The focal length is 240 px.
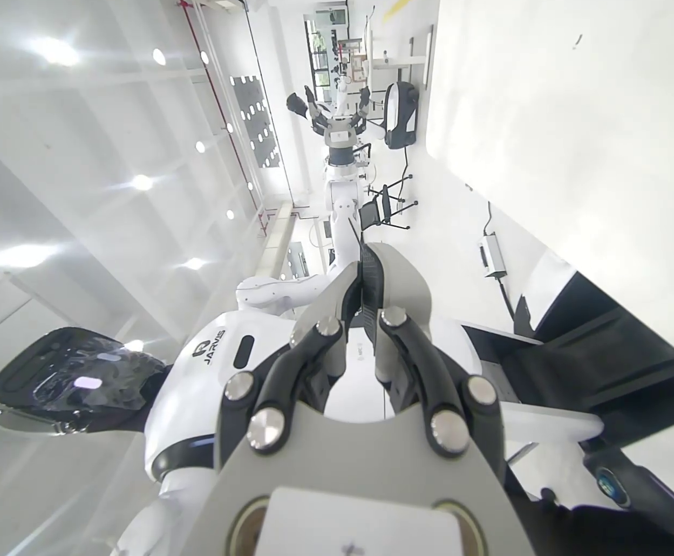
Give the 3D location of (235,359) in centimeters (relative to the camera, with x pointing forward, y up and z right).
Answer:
(47.9, -14.8, -18.5)

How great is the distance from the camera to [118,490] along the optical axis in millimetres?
3375

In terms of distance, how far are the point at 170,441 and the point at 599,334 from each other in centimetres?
91.7

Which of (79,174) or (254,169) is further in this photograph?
(254,169)

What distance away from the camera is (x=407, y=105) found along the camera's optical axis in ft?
7.91

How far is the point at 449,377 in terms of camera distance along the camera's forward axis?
0.225 ft

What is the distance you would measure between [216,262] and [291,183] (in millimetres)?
2753

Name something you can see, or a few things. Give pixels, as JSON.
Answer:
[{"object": "zip tie", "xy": [355, 233]}]

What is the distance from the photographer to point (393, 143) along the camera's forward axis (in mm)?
2769

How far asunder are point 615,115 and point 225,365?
610 mm

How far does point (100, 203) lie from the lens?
3.82 meters

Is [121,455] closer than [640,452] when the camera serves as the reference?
No

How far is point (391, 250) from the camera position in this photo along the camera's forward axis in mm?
115

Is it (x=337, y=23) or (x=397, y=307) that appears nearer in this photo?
(x=397, y=307)

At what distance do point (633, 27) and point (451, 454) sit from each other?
1.131ft

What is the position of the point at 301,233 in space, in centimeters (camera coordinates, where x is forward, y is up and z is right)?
(608.0, 114.1, -83.9)

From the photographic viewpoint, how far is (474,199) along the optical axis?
1.61 metres

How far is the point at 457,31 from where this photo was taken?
0.42 metres
